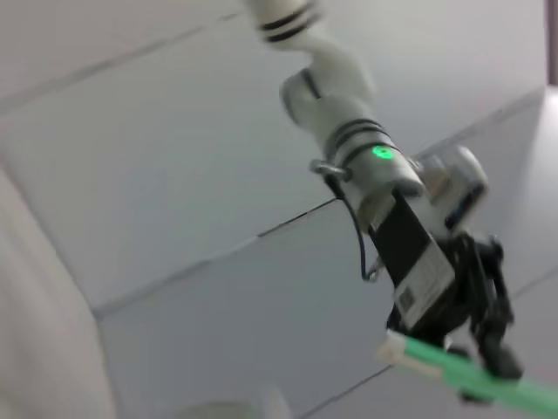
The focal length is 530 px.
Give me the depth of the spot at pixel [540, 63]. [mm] roughly 1129 mm
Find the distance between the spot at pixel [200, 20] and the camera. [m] roughly 0.81 m
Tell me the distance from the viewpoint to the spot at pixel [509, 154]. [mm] roughly 1058 mm
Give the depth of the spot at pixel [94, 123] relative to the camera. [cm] roughly 82 cm
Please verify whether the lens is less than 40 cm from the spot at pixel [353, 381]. no
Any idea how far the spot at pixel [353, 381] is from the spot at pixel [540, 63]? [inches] roughly 32 in
